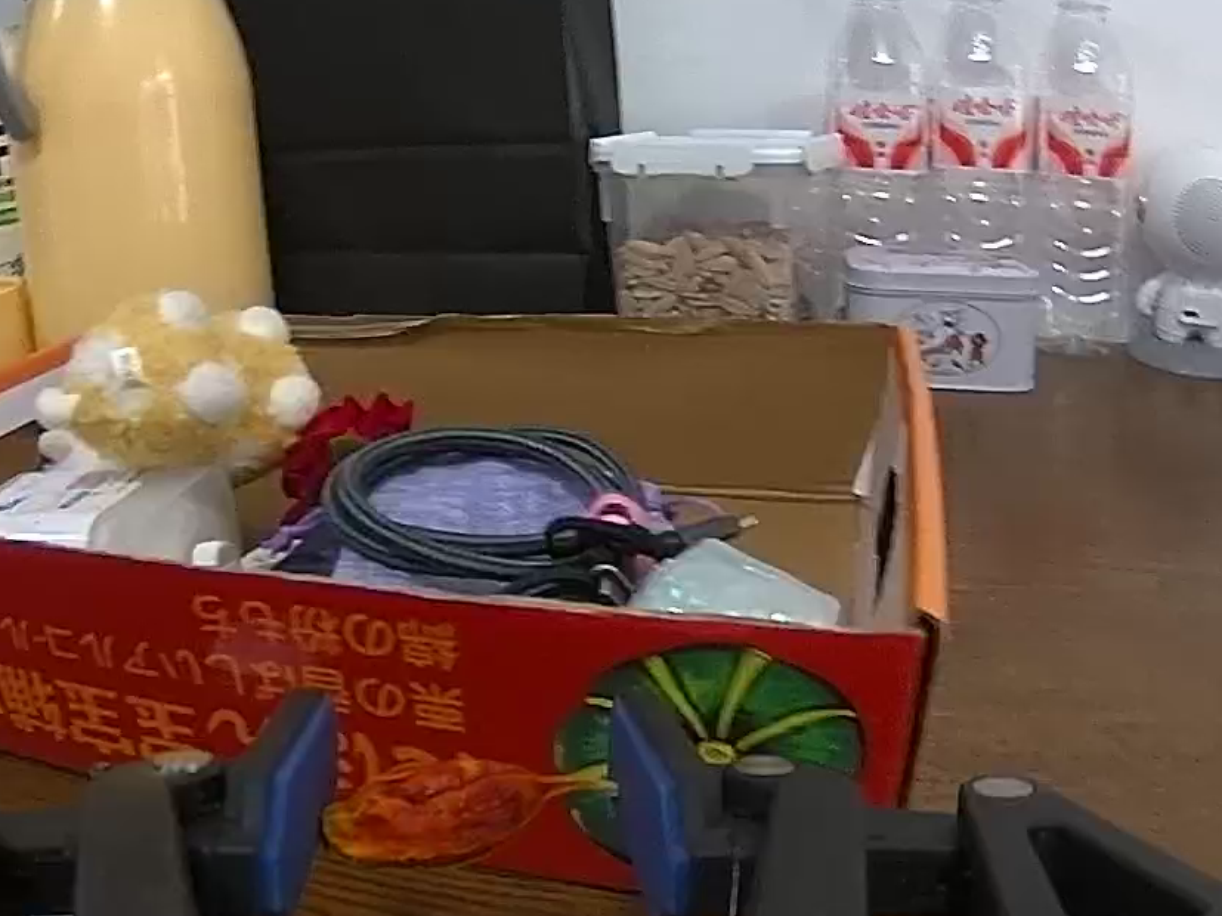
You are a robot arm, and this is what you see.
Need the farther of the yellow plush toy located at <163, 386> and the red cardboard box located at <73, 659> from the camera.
It's the yellow plush toy.
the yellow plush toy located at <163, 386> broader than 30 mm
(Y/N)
Y
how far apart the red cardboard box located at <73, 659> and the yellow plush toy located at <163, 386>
I get 0.103 m.
